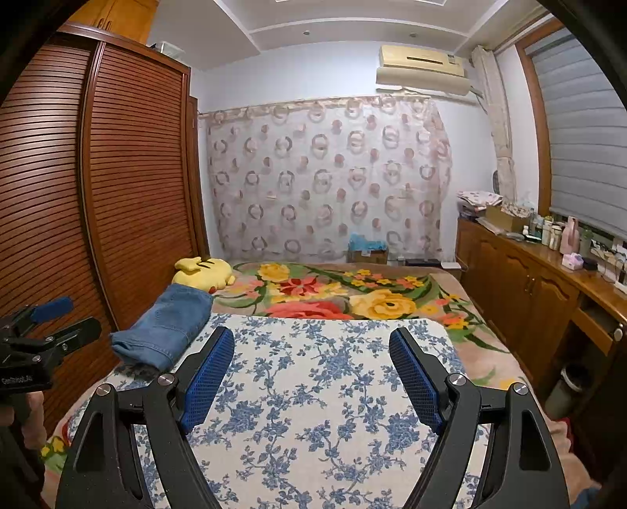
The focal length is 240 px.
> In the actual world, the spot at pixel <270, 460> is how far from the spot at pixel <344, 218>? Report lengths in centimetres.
174.0
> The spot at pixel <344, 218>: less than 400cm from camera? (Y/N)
Y
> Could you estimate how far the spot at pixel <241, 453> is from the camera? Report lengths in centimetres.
19.6
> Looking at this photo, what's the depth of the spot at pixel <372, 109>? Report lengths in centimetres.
145.0
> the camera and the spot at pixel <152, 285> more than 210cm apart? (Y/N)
N
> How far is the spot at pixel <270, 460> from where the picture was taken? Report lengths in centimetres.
19.0
